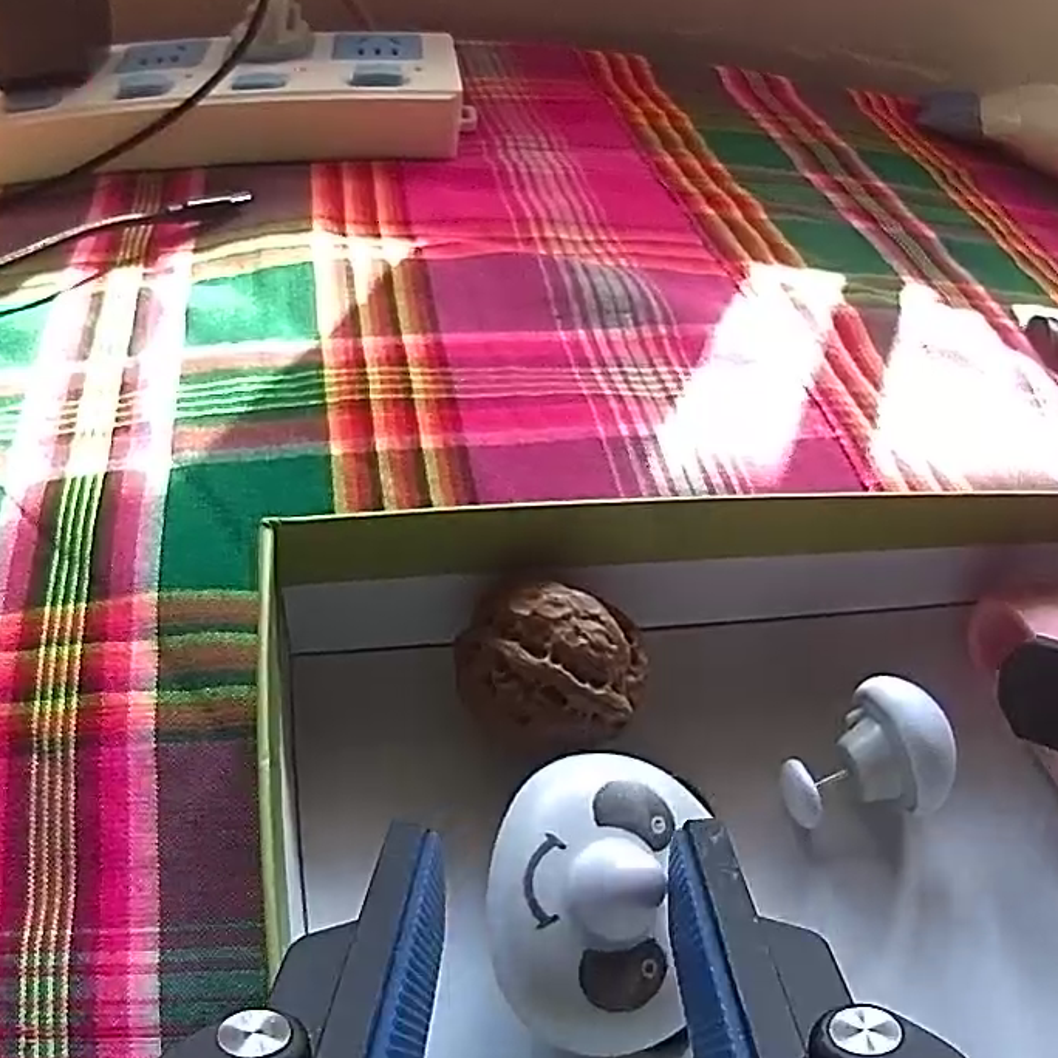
Does sliding the plaid cloth @ [651, 279] across to the walnut bring it closer to the camera or take it farther from the camera? closer
Is the walnut too wide to grasp if the fingers open to 1.7 inches? Yes or no? no
In the photo, compared with the walnut, is the plaid cloth @ [651, 279] down or up? up
